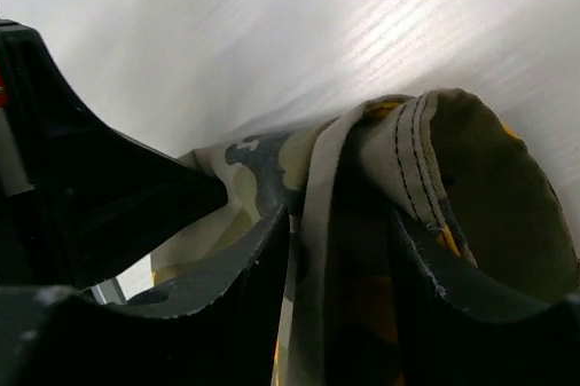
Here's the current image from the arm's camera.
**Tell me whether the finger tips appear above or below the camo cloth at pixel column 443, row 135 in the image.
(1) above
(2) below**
2

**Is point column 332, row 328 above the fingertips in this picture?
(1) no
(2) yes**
1

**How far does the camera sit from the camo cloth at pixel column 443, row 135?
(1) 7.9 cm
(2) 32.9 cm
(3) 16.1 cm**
3

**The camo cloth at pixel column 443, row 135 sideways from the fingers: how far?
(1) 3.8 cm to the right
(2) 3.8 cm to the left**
1

